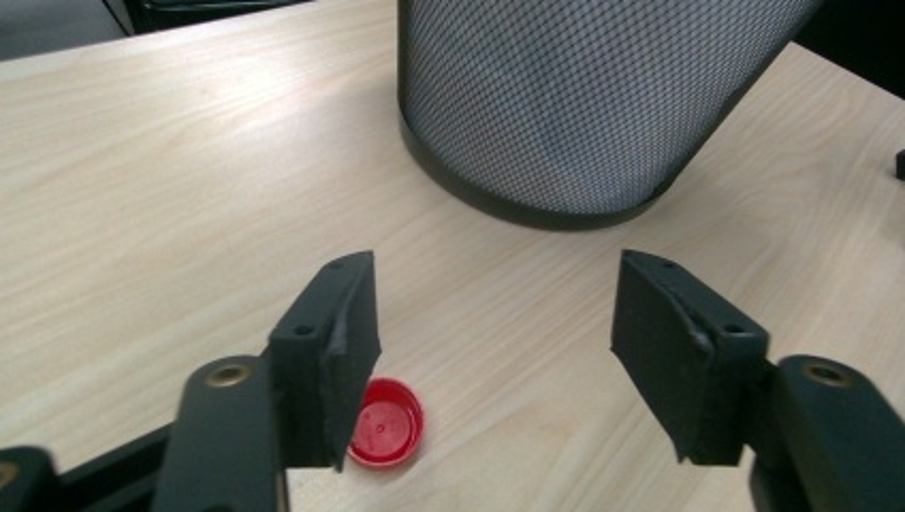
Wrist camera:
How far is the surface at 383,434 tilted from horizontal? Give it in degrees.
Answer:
3
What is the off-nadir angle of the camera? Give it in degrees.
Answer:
38
